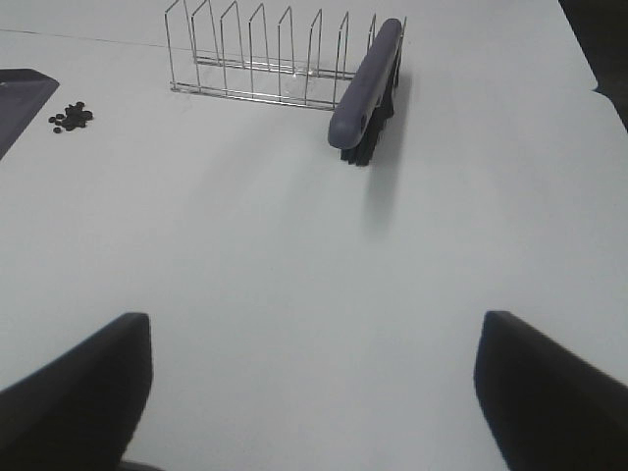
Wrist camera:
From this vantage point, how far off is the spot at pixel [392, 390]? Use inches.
14.5 inches
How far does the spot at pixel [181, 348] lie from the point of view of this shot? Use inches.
15.2 inches
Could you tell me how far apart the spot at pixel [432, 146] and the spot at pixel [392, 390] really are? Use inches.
12.5 inches
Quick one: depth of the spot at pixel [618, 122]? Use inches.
25.1 inches
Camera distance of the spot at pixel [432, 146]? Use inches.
23.2 inches
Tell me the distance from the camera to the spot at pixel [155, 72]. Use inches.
26.9 inches
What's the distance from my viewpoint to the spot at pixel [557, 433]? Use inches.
3.4 inches
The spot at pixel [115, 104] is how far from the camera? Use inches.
24.6 inches
